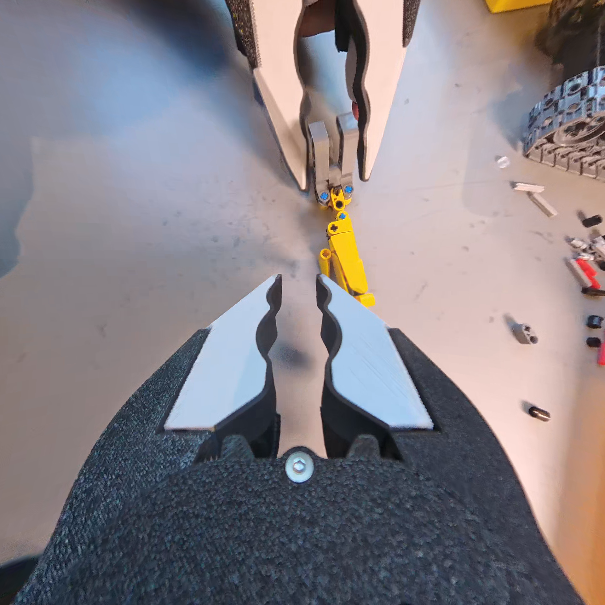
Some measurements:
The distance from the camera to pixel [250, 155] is 18.1 cm.
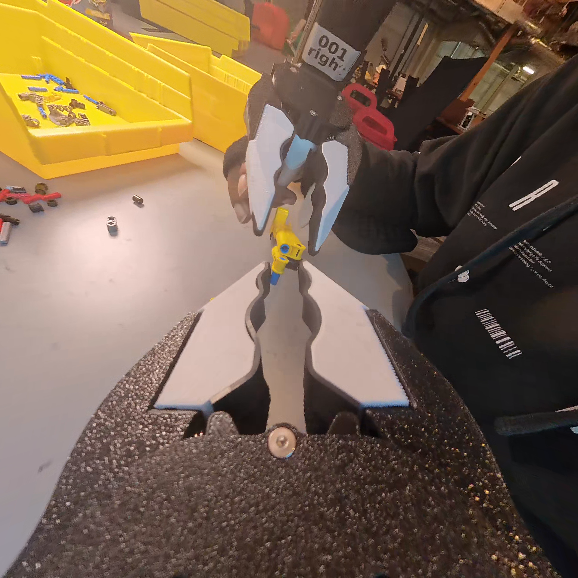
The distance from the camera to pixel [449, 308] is 25.3 cm.
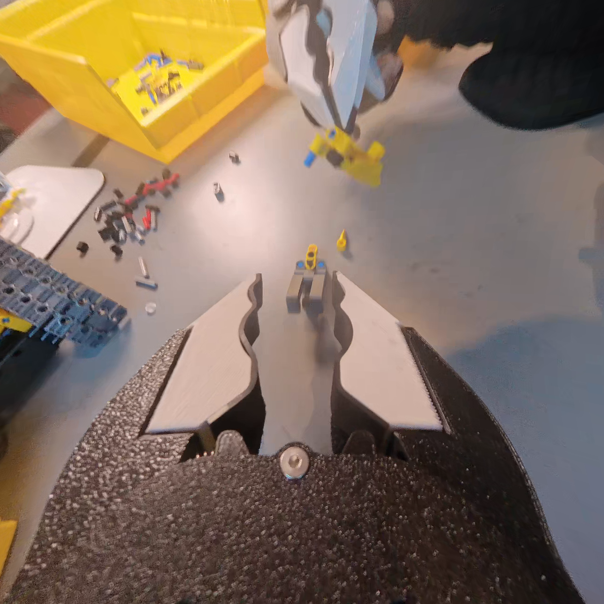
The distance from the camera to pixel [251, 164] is 28.3 cm.
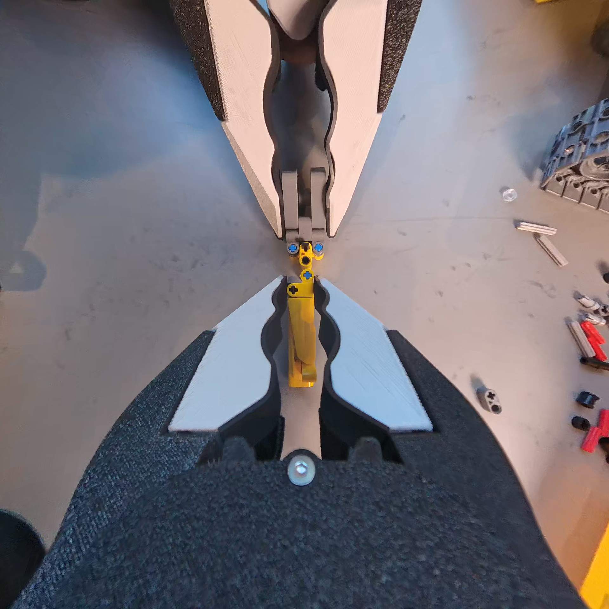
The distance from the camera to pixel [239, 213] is 17.8 cm.
